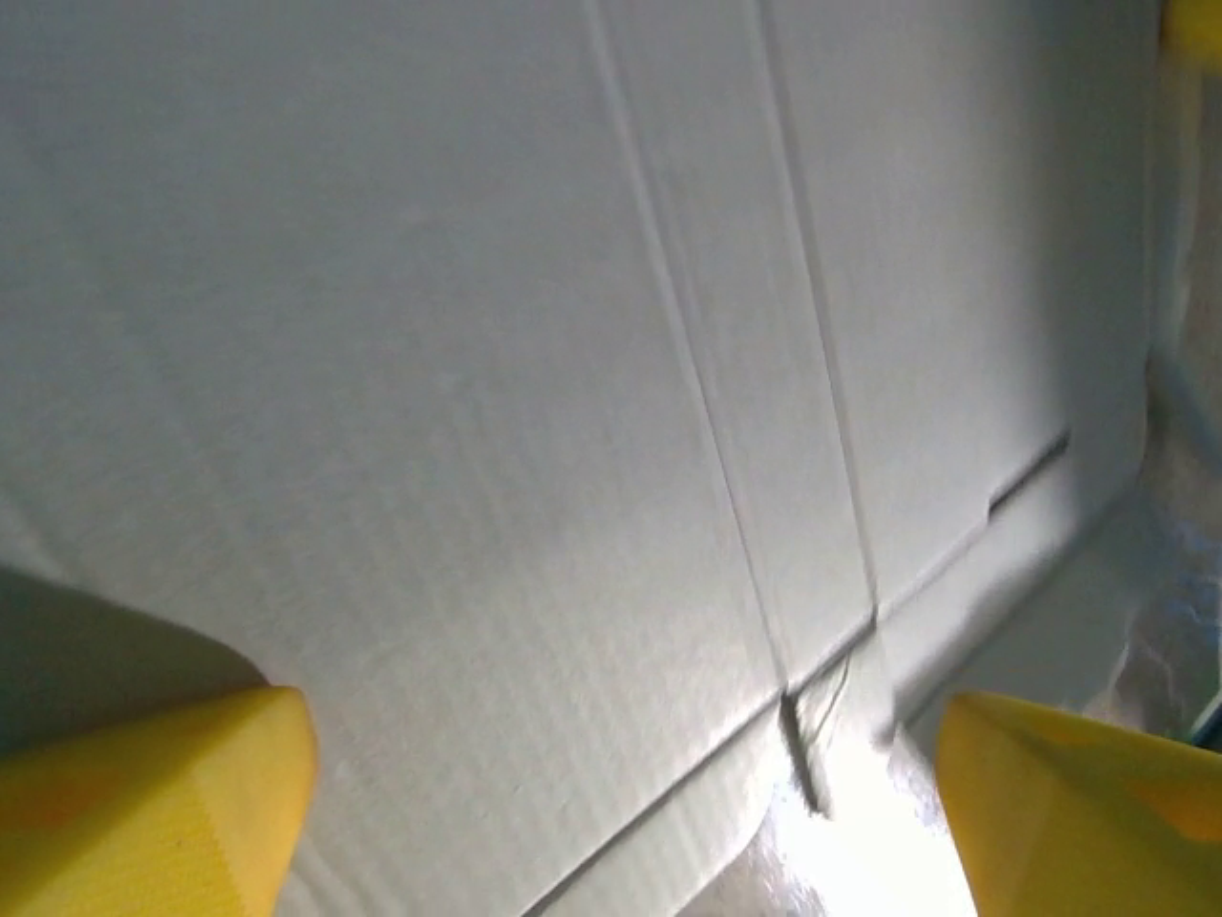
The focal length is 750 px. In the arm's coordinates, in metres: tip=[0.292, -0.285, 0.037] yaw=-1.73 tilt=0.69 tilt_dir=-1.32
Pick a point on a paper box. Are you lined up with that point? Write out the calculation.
Paper box: pixel (478, 383)
Spot straight below the gripper: (523, 654)
Error right in the image: about -0.006 m
Error up in the image: about 0.043 m
Image right, in the arm's axes = (cos(yaw), sin(yaw)) = (cos(-1.73), sin(-1.73)) = (-0.159, -0.987)
Image up, in the arm's axes = (-sin(yaw), cos(yaw)) = (0.987, -0.159)
Move = error right * image right + error up * image up = -0.006 * (-0.159, -0.987) + 0.043 * (0.987, -0.159) = (0.043, -0.001) m
Target = tip + move = (0.292, -0.285) + (0.043, -0.001) = (0.335, -0.286) m
Length of the move = sqrt(0.043^2 + (-0.001)^2) = 0.043 m
Lined up (within 0.02 m)? 0.043 >= 0.02, so no
